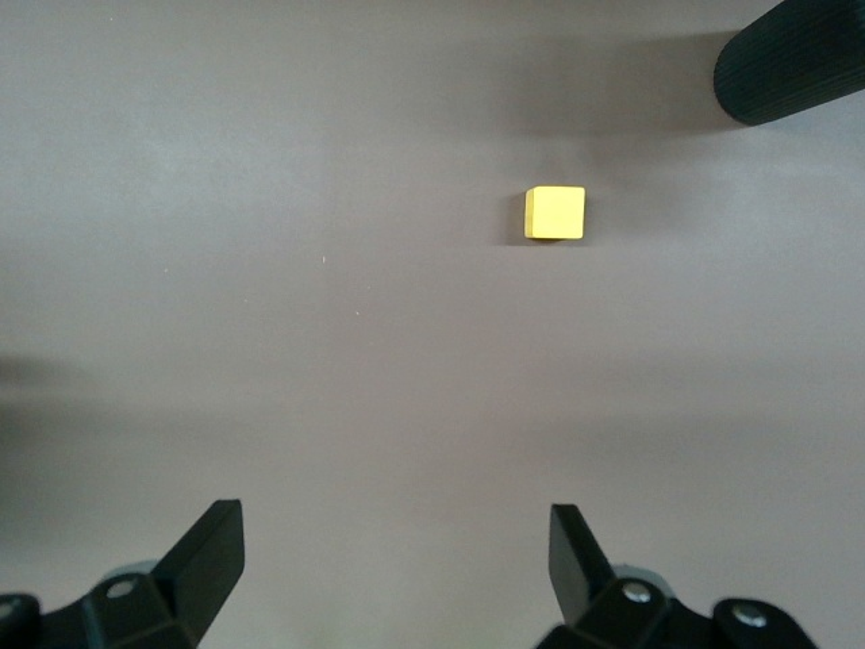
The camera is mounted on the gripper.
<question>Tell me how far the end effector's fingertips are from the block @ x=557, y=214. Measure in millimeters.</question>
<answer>Roughly 405 mm</answer>
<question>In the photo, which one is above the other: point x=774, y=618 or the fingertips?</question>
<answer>The fingertips</answer>
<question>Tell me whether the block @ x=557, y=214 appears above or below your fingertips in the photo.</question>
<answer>Above</answer>
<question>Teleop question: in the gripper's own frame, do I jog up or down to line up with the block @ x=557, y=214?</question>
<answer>Up</answer>
